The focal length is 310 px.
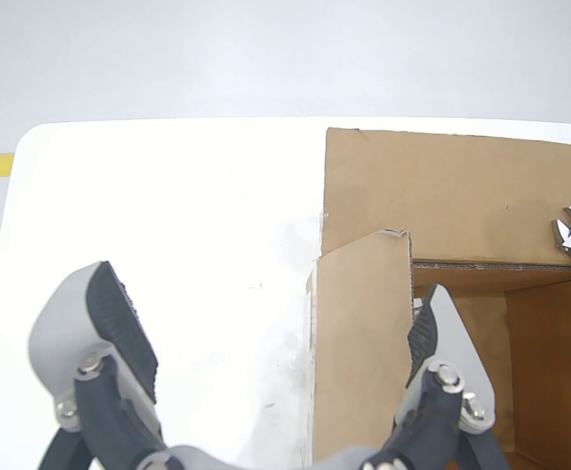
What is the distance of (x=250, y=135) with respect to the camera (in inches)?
20.21

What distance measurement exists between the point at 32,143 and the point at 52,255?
0.207 metres

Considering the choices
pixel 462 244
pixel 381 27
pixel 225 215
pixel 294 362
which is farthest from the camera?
pixel 381 27

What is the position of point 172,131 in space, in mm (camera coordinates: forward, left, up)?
(513, 185, 171)

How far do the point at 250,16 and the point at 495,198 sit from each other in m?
1.461

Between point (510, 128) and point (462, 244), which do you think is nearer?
point (462, 244)

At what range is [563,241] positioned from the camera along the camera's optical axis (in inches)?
11.27

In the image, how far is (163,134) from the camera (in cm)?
51.2

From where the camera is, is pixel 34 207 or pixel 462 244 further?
pixel 34 207

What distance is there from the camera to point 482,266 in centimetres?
30.3

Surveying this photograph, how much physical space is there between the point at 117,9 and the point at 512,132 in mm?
1647

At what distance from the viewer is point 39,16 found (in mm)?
1380

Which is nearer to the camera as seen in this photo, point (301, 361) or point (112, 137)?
point (301, 361)

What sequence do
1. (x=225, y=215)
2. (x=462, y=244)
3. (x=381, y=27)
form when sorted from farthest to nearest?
1. (x=381, y=27)
2. (x=225, y=215)
3. (x=462, y=244)

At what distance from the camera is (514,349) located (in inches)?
16.11

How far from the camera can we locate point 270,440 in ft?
1.249

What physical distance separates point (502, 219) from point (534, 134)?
0.349 meters

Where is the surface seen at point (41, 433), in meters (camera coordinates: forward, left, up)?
(0.372, 0.349, -0.281)

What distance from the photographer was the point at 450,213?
0.964ft

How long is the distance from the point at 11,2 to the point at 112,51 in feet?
2.242

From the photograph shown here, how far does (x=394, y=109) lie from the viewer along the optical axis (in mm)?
1268

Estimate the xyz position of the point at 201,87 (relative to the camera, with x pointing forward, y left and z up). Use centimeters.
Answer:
(127.3, 33.8, 59.3)

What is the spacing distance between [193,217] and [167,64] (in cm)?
112.6
